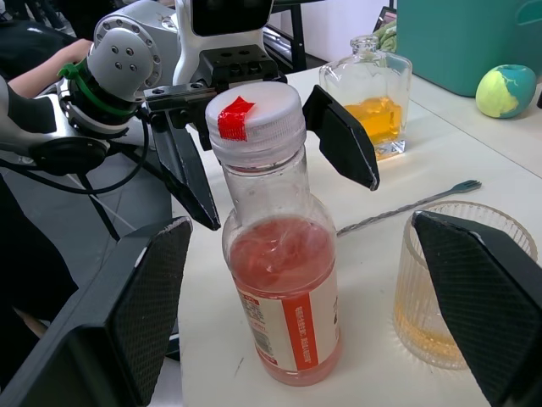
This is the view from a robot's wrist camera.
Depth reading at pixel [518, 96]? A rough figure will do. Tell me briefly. Measured from the camera, pixel [518, 96] is 42 cm away.
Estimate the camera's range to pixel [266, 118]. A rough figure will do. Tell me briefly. The z-distance from the camera to pixel [266, 118] is 12 cm.
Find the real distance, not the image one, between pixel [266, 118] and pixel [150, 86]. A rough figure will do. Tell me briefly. Straight-line distance, pixel [266, 118] to pixel [150, 86]: 19 cm.
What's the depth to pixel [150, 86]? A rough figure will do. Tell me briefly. The photo places pixel [150, 86] at a depth of 27 cm.
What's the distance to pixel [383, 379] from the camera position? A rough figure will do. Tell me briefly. The z-distance from the camera to pixel [383, 379] is 22 cm.
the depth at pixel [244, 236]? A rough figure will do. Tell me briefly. The distance between the lens and pixel [244, 236] is 16 cm.
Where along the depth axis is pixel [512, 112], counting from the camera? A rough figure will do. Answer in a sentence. From the viewpoint of this photo, pixel [512, 112] is 43 cm away.
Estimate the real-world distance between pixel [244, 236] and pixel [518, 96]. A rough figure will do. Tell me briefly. Straight-line distance, pixel [244, 236] to pixel [518, 96]: 44 cm.
